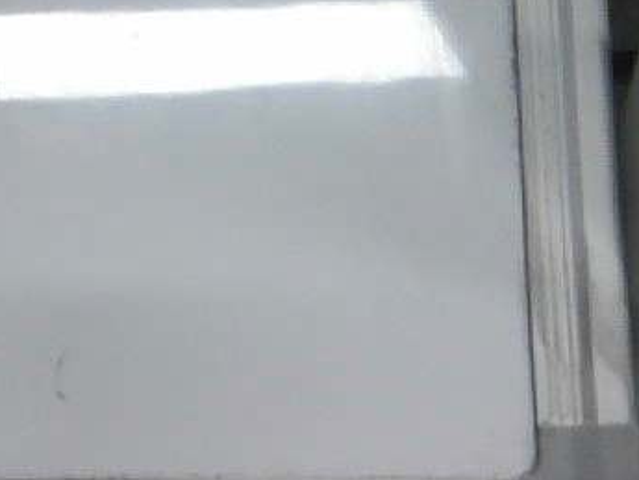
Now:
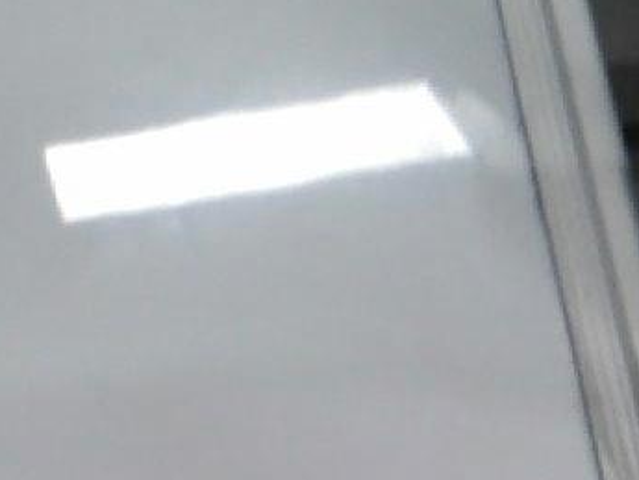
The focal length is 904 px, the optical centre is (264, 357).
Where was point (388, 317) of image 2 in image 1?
[341, 173]
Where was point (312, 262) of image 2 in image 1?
[269, 103]
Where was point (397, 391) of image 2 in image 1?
[341, 251]
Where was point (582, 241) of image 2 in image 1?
[550, 117]
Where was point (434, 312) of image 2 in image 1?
[390, 173]
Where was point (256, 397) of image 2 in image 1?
[195, 239]
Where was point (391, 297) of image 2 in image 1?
[348, 152]
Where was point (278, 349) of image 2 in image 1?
[224, 192]
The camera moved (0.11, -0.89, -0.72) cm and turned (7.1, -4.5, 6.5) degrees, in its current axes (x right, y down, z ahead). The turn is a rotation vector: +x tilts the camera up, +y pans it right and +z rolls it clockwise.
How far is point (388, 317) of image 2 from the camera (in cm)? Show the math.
In image 1: (341, 173)
Lens distortion: small
Corrected for the turn = (341, 173) rotated by (-7.1, 4.5, -6.5) degrees = (396, 275)
Shift in y = 275 - 317 = -42 px
Pixels from centre = 275 - 357 = -82 px
Depth = (focal length · move down - pixels from centre · move ahead) / shift = (904 · (-0.89) - (-82) · (-0.72)) / (-42) = (-804.56 - 59.04) / (-42) = -863.6 / (-42) = 20.6 cm
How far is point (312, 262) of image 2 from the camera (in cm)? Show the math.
In image 1: (269, 103)
Lens distortion: small
Corrected for the turn = (269, 103) rotated by (-7.1, 4.5, -6.5) degrees = (317, 217)
Shift in y = 217 - 262 = -45 px
Pixels from centre = 217 - 357 = -140 px
Depth = (focal length · move down - pixels from centre · move ahead) / shift = (904 · (-0.89) - (-140) · (-0.72)) / (-45) = (-804.56 - 100.8) / (-45) = -905.36 / (-45) = 20.1 cm
